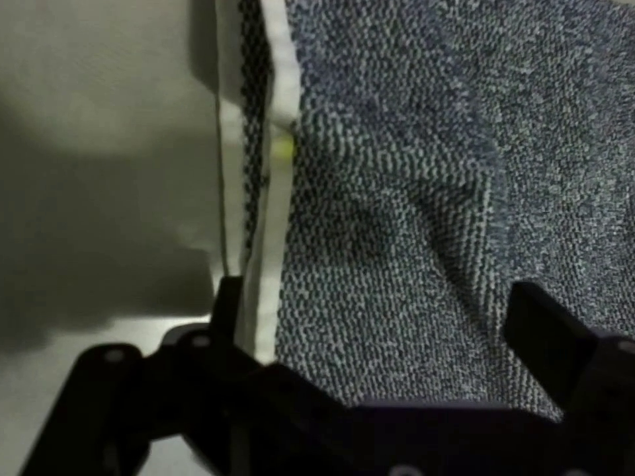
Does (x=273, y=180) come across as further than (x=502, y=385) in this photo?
No

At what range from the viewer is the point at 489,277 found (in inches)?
7.63

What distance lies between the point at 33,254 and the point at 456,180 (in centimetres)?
13.5

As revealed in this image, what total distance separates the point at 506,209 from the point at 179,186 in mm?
141

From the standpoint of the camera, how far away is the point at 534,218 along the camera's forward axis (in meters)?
0.23

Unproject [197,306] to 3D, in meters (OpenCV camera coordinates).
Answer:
(-0.041, 0.023, 0.162)

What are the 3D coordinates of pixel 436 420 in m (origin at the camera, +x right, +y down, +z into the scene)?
(0.023, 0.035, 0.094)

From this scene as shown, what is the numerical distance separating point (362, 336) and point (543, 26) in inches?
6.18

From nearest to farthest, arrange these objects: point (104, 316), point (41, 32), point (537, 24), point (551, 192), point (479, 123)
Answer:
point (41, 32) → point (104, 316) → point (479, 123) → point (537, 24) → point (551, 192)

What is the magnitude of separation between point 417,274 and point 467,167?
4.7 cm

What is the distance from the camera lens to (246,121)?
15.4 centimetres

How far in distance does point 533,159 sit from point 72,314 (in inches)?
7.92

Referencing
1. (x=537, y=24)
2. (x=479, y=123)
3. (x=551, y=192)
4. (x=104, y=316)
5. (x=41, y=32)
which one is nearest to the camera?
(x=41, y=32)

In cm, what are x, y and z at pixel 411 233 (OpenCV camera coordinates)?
(3.6, -0.2, 18.8)

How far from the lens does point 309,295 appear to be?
0.17 meters

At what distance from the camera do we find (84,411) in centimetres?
8.8

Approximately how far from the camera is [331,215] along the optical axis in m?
0.17

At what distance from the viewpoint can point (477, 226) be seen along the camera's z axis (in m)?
0.18

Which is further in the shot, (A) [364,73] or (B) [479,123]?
(B) [479,123]

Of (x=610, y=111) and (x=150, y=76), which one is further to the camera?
(x=610, y=111)

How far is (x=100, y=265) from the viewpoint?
14.2 centimetres

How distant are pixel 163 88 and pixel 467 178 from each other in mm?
105

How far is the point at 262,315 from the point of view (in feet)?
0.50
